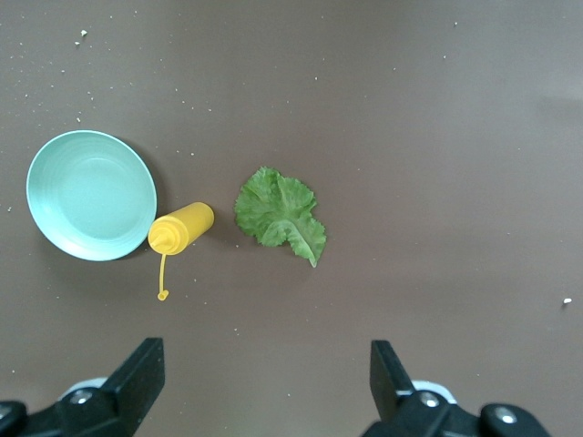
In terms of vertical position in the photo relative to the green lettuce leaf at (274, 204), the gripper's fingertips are further down.
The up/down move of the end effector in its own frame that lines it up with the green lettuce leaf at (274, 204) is 4 cm up.
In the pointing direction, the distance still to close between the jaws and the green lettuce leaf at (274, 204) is 38 cm.
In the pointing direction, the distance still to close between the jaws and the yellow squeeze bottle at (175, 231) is 25 cm.
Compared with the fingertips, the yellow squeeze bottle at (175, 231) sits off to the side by 12 cm to the left.
